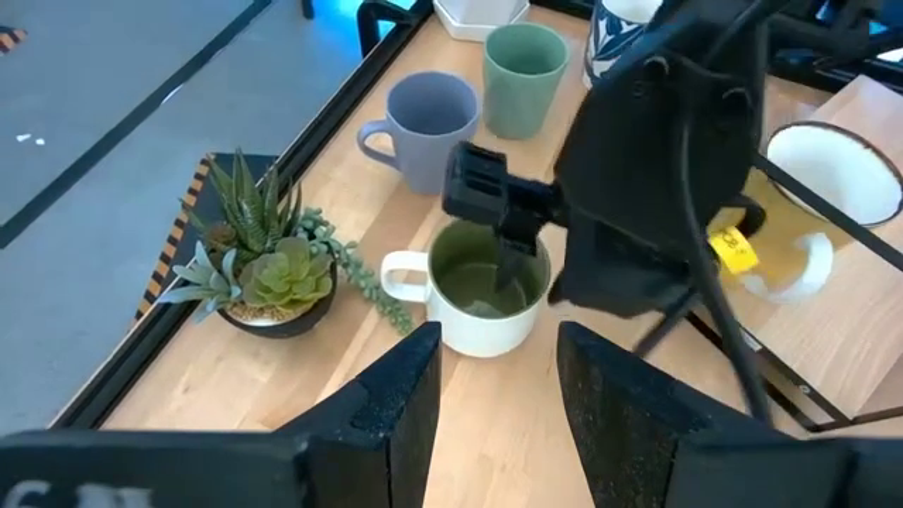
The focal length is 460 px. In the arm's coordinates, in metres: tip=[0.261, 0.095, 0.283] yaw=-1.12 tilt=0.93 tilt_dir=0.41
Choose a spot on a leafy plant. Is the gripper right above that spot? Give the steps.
Leafy plant: at (260, 270)
Going straight down, the gripper lands at: (450, 488)
Gap right in the picture ≈ -0.152 m
Gap up in the picture ≈ 0.143 m
Picture right, in the arm's axes = (cos(yaw), sin(yaw)) = (cos(-1.12), sin(-1.12)) = (0.436, -0.900)
Picture up, in the arm's axes = (-sin(yaw), cos(yaw)) = (0.900, 0.436)
Move = gap right * picture right + gap up * picture up = -0.152 * (0.436, -0.900) + 0.143 * (0.900, 0.436) = (0.062, 0.199) m
Target = tip + move = (0.261, 0.095) + (0.062, 0.199) = (0.323, 0.294) m
Length of the move = sqrt(0.062^2 + 0.199^2) = 0.208 m
Lined up (within 0.02 m)? 0.208 >= 0.02, so no
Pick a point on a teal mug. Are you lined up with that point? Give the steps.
Teal mug: at (526, 78)
Going straight down, the gripper lands at: (450, 488)
Gap right in the picture ≈ 0.070 m
Gap up in the picture ≈ 0.355 m
Picture right, in the arm's axes = (cos(yaw), sin(yaw)) = (cos(-1.12), sin(-1.12)) = (0.436, -0.900)
Picture up, in the arm's axes = (-sin(yaw), cos(yaw)) = (0.900, 0.436)
Move = gap right * picture right + gap up * picture up = 0.070 * (0.436, -0.900) + 0.355 * (0.900, 0.436) = (0.350, 0.092) m
Target = tip + move = (0.261, 0.095) + (0.350, 0.092) = (0.611, 0.187) m
Length of the move = sqrt(0.350^2 + 0.092^2) = 0.362 m
Lined up (within 0.02 m)? 0.362 >= 0.02, so no
